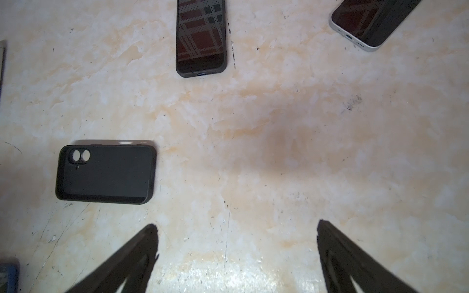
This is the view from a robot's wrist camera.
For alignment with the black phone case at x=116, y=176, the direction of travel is left.
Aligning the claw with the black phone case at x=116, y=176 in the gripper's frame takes 168 millimeters left and 55 millimeters down.
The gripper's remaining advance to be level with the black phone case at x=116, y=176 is 125 millimeters.
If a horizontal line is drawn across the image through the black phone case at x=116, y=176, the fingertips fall below it.
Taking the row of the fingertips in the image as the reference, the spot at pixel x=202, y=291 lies below it.
